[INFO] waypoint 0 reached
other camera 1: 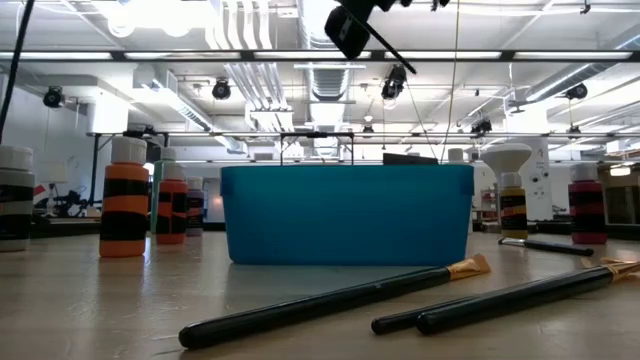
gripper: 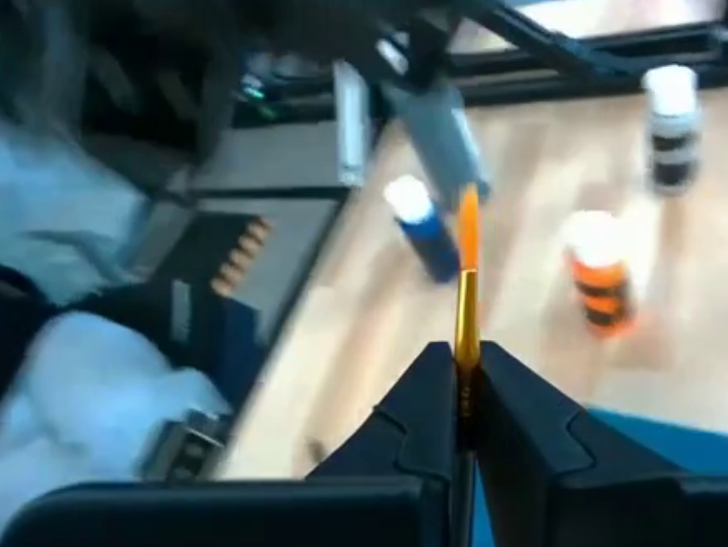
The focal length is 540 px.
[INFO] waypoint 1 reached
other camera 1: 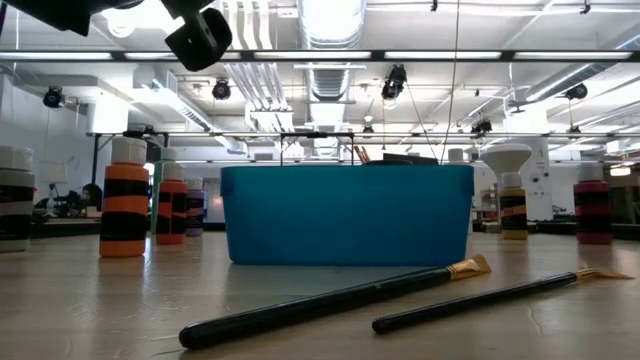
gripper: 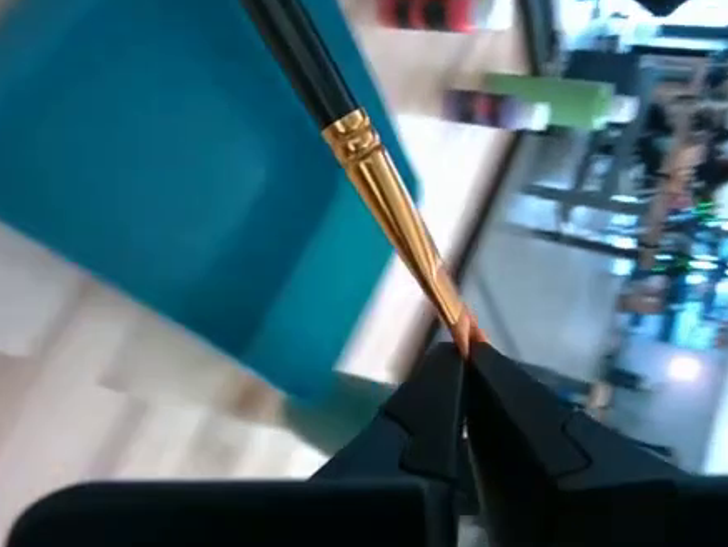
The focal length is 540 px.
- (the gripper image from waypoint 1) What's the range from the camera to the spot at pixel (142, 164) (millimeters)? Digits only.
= 296
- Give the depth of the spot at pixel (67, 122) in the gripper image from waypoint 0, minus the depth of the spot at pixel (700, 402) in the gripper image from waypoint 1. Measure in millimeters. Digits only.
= -3618
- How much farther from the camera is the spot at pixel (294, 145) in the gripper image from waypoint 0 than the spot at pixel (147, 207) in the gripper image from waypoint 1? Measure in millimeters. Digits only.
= 380
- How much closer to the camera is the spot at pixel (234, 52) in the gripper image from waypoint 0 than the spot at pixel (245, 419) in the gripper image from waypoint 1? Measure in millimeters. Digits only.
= 244
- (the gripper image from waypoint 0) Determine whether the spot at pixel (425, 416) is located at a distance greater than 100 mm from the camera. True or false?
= False.
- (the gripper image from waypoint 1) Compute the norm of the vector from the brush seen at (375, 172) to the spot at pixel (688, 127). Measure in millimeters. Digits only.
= 3938
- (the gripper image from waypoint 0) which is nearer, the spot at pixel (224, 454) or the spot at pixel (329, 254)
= spot at pixel (224, 454)
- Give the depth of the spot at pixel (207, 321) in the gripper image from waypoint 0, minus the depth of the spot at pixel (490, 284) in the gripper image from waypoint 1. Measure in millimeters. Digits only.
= -2352
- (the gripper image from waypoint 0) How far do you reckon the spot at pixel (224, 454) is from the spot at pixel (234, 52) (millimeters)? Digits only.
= 358
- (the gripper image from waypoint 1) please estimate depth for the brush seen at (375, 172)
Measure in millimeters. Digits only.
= 90
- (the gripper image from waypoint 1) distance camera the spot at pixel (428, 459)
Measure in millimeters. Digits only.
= 62
